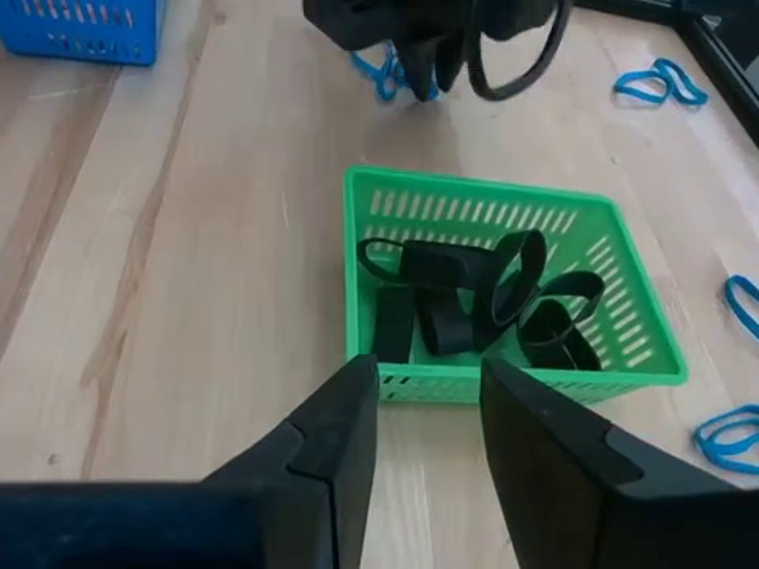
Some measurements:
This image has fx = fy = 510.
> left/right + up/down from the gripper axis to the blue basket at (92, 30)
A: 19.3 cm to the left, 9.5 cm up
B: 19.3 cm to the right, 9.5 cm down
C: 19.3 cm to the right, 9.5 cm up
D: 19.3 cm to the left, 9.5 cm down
A: 19.3 cm to the left, 9.5 cm up
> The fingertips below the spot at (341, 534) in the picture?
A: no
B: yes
A: no
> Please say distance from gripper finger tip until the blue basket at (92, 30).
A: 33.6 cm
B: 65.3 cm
A: 33.6 cm
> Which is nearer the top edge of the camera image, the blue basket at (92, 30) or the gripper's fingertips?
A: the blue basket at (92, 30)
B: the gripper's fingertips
A: the blue basket at (92, 30)
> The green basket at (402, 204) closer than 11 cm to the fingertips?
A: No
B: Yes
A: No
